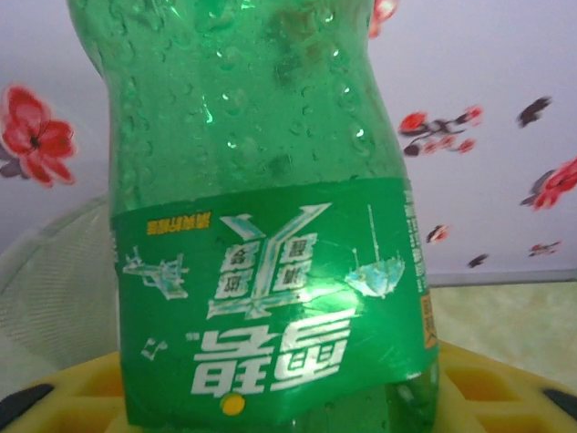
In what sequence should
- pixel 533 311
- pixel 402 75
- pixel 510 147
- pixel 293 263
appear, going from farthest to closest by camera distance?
pixel 533 311 → pixel 510 147 → pixel 402 75 → pixel 293 263

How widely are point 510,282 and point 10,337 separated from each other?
2.553 ft

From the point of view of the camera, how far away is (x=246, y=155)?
0.07 m

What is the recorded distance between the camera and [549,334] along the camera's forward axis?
0.62 metres

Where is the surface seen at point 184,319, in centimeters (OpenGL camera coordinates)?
(-1.7, -1.7, -5.8)

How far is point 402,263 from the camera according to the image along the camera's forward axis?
6.5 centimetres

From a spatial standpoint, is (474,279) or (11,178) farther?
(474,279)

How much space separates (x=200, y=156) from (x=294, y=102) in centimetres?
2.1

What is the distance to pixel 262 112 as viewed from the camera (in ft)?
0.23

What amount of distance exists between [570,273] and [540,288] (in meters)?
0.12

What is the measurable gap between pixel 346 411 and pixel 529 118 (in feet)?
1.73

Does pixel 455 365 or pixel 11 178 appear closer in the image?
pixel 455 365

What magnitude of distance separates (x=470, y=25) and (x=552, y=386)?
397 millimetres

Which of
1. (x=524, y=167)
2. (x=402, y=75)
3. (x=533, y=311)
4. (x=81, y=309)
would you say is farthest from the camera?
(x=533, y=311)

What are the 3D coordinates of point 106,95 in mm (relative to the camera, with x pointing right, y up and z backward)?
(-179, 119, -349)

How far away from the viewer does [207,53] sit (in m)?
0.07

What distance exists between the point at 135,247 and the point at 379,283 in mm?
43

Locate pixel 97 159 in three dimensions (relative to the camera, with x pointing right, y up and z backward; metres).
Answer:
(-0.213, 0.064, -0.396)

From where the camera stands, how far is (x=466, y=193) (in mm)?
541

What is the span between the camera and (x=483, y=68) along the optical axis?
1.309 feet

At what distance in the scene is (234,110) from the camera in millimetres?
68

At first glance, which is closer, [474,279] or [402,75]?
[402,75]

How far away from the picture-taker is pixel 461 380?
0.242 feet
